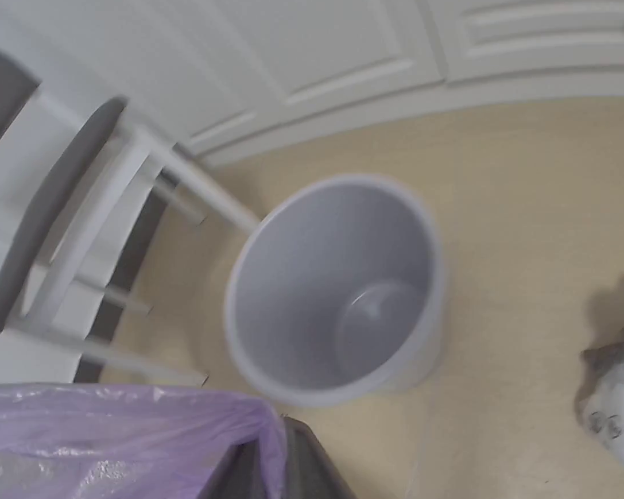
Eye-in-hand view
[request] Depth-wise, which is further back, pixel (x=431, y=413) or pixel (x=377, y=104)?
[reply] Pixel (x=377, y=104)
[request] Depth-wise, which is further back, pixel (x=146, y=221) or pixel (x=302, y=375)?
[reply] Pixel (x=146, y=221)
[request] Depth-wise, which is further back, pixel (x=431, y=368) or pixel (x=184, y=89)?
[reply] Pixel (x=184, y=89)
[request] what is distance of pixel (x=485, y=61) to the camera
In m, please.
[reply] 0.462 meters
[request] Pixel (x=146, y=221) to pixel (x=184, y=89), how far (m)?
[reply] 0.543 meters
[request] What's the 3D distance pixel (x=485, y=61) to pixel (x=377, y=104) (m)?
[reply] 0.247 meters
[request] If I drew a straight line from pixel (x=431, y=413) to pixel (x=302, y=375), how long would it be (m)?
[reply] 0.204 meters
